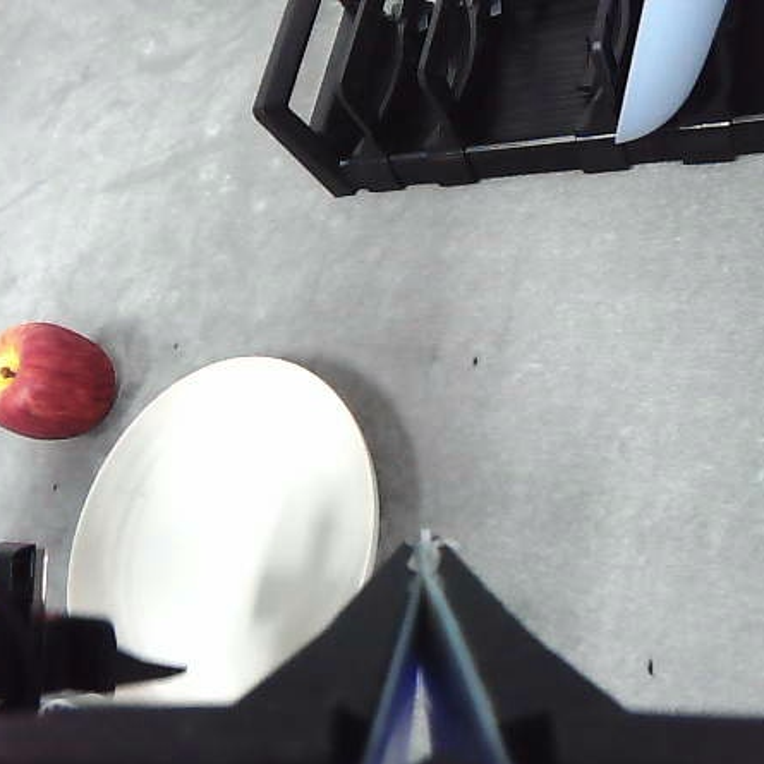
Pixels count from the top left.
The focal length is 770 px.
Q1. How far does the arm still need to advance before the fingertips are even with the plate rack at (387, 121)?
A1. Projected onto the approach axis, the distance from the fingertips to the plate rack comes to 352 millimetres.

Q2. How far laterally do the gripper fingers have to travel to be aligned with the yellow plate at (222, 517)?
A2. The lateral shift required before the jaws line up with the yellow plate is 117 millimetres left.

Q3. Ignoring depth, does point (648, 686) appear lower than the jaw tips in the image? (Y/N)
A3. Y.

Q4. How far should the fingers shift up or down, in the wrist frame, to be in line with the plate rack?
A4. From the hand camera's perspective, the plate rack is offset from the gripper centerline by 66 millimetres up.

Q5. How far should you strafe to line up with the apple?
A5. The side-to-side move that centers the gripper on the apple is 228 millimetres left.

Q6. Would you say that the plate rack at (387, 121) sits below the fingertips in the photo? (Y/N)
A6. N.

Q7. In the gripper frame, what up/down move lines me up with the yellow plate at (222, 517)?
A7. The up/down offset of the yellow plate at (222, 517) from the tool axis, in the end effector's frame, is 141 millimetres down.

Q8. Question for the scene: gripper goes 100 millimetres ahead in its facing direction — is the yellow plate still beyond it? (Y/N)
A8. Y.

